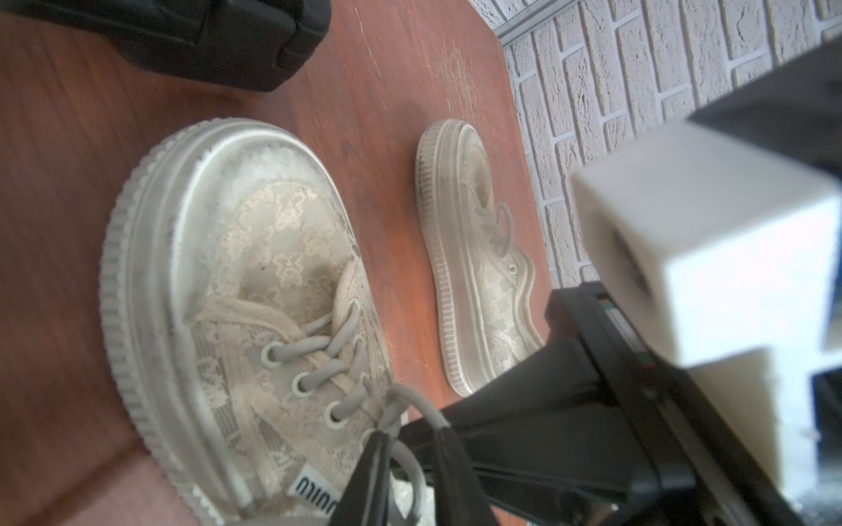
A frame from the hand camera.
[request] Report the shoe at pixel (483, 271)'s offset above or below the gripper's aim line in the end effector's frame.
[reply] 2.5 cm down
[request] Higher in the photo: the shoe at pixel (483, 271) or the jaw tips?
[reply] the shoe at pixel (483, 271)
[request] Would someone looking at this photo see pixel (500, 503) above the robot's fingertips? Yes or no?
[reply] no
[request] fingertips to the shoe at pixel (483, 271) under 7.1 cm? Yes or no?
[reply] no
